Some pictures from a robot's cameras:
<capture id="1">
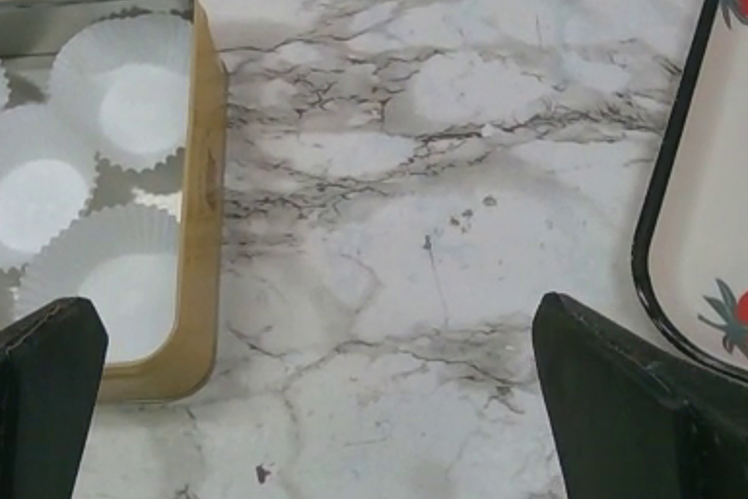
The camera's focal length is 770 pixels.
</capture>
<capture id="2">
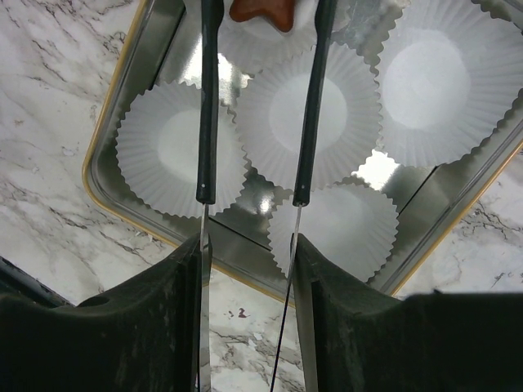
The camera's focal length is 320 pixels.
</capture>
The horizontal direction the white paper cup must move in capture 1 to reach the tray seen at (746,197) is right.
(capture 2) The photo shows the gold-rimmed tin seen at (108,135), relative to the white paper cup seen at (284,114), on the left.
